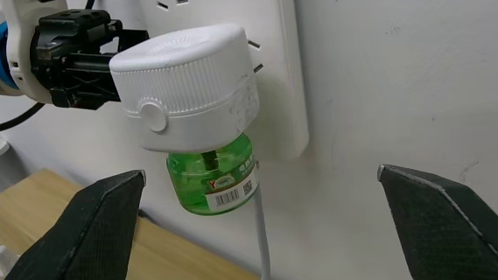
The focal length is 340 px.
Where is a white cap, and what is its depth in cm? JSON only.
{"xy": [185, 81], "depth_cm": 13.4}
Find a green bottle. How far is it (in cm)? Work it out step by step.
Position in the image: (214, 182)
Edges: (175, 189), (255, 167)
Size in pixels = √((255 − 175)² + (189 − 167)²) = 83 px
Physical size ≈ 4.2 cm
Depth = focal length × physical size / size in pixels = 340 × 4.2 / 83 = 17.2 cm
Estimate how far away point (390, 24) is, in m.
0.17
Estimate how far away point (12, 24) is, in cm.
20.1
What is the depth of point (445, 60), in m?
0.17
